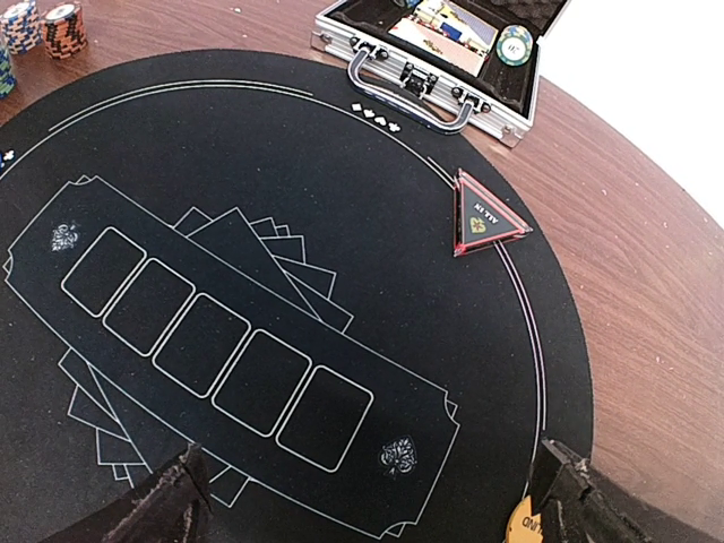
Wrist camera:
<question>Along the gripper's forward direction, how far do the fingertips have left to the orange button disc at (523, 523)?</question>
<answer>~3.6 centimetres</answer>
<question>Horizontal alignment with the orange button disc at (523, 523) requires moving which way, left or right?</question>
<answer>Right</answer>
<question>How much further along its pointing direction must the tool tip go to reach the level of the red-edged triangular marker at (484, 217)?</question>
<answer>~18.3 centimetres</answer>
<question>How far does the chip at (515, 45) sit to either side of the jaws?</question>
<answer>16.3 centimetres to the right</answer>
<question>I need to line up with the silver case at (441, 57). How far sideways?</question>
<answer>6.4 centimetres to the right</answer>
<question>Report the horizontal and vertical correction that brings the gripper in line with the red-edged triangular marker at (484, 217).</question>
<answer>7.8 centimetres to the right, 1.7 centimetres up</answer>
<question>How far must the jaws travel forward to reach the level of the silver case at (441, 57)?</question>
<answer>~29.1 centimetres</answer>
